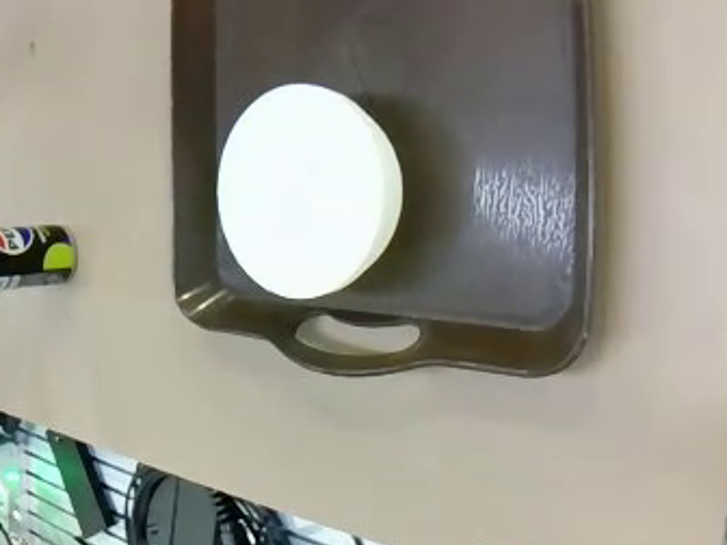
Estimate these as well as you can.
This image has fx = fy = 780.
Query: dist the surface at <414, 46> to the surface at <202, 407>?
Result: about 11.5 in
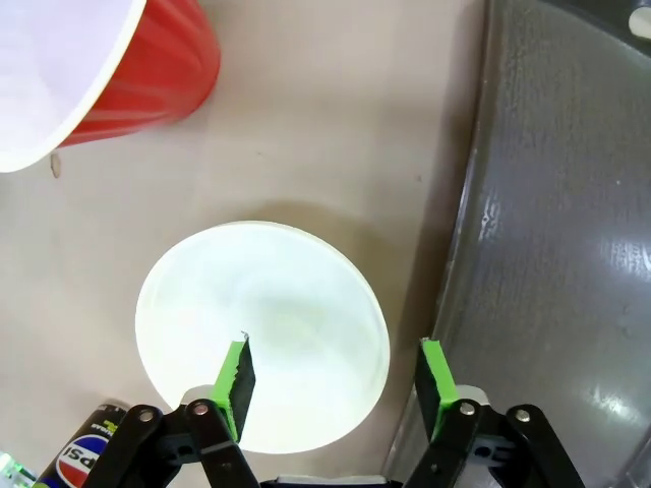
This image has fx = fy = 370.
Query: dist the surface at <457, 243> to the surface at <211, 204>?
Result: about 5.0 in
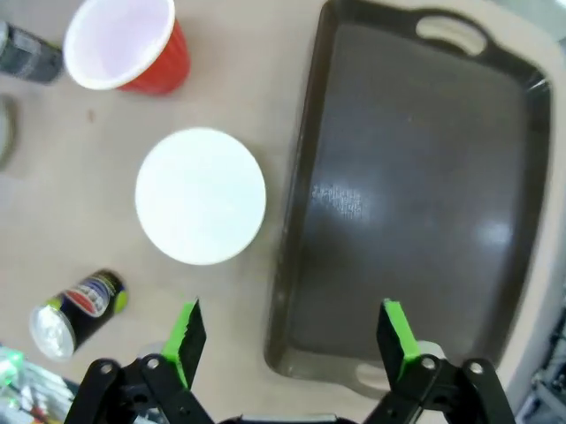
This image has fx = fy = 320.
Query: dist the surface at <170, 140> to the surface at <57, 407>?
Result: about 28.7 in
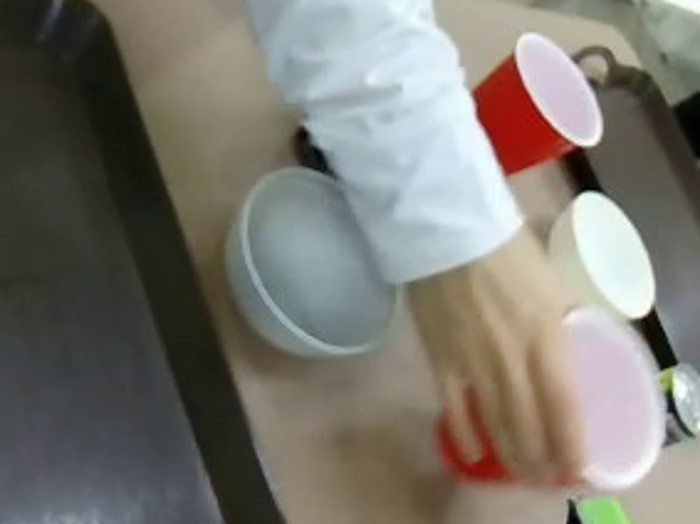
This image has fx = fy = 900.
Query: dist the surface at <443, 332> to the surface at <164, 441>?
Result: about 5.9 in
